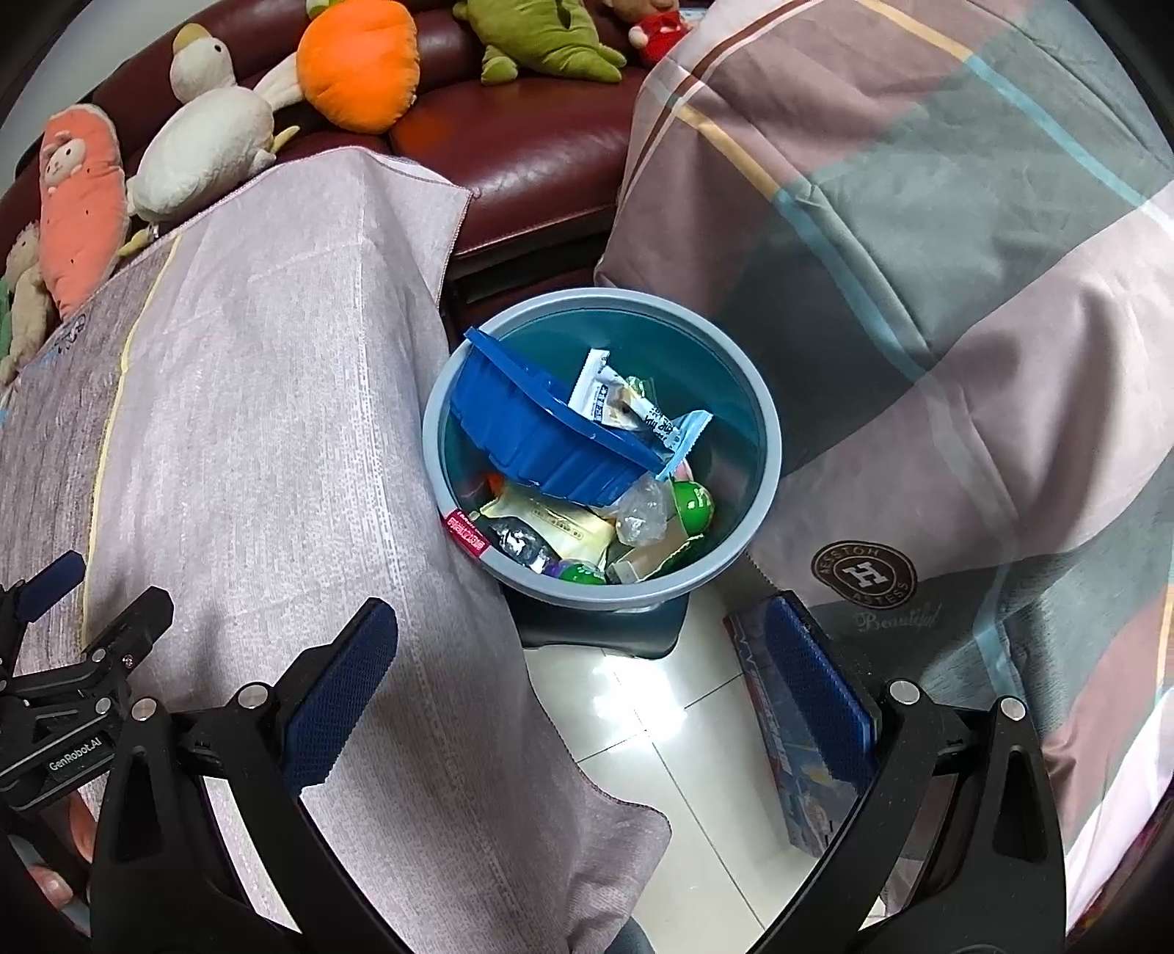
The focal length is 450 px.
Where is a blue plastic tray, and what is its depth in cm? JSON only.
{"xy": [544, 434], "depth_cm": 23.6}
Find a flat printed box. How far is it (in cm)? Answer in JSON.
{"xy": [793, 764], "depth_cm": 47.4}
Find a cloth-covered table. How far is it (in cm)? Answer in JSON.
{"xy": [279, 412], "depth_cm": 21.0}
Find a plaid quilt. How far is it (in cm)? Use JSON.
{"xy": [918, 294], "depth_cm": 17.6}
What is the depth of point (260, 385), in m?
0.218
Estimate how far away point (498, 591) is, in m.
0.288
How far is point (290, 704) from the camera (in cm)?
6.1
